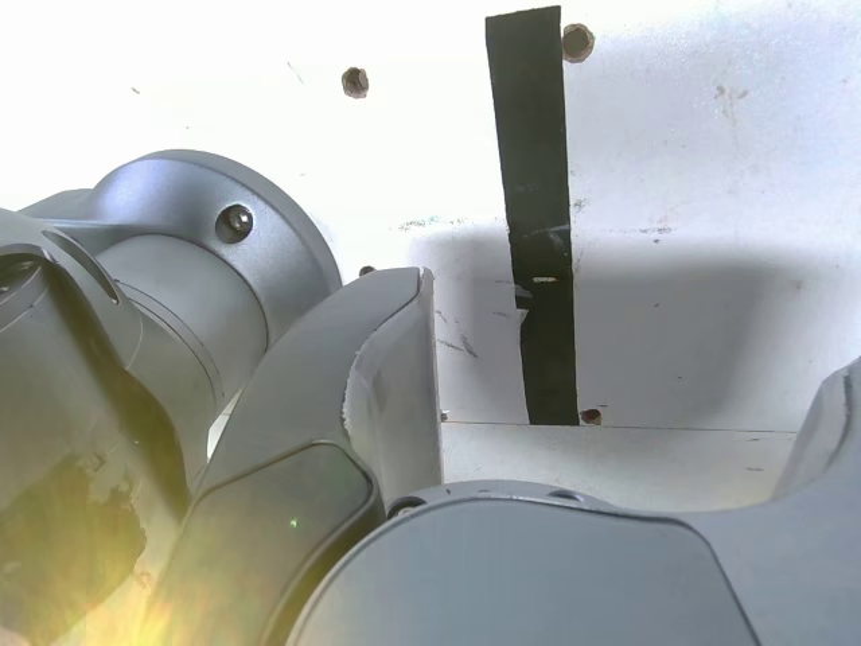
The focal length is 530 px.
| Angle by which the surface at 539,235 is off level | 0° |
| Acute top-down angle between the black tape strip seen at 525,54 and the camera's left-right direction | 80° |
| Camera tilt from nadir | 36° |
